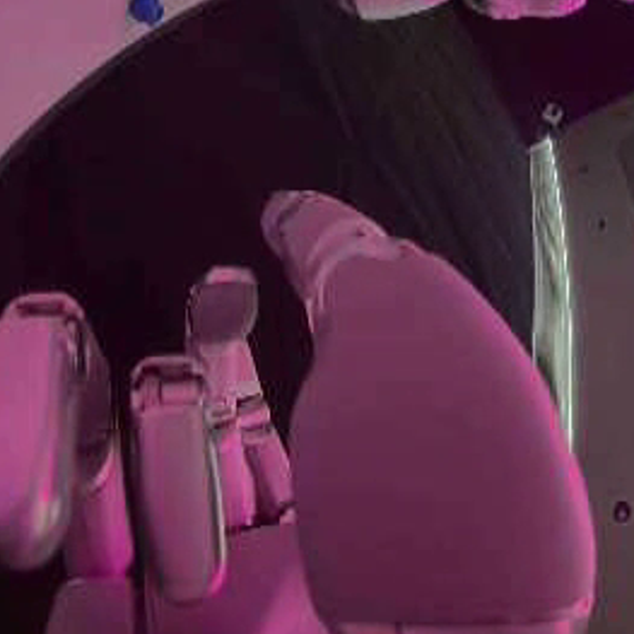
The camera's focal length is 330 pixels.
**Question:** what depth is the spot at column 550, row 174 at
Give it in m. Tell me briefly.
**Answer:** Around 2.22 m.

**Question:** what depth is the spot at column 548, row 104 at
Give it in m. Tell me briefly.
**Answer:** Around 2.16 m.

**Question:** what depth is the spot at column 131, row 59 at
Give it in m. Tell me briefly.
**Answer:** Around 0.22 m.

**Question:** what depth is the spot at column 574, row 119 at
Give it in m. Tell me briefly.
**Answer:** Around 2.14 m.

**Question:** what depth is the spot at column 567, row 133 at
Give it in m. Tell me briefly.
**Answer:** Around 2.23 m.

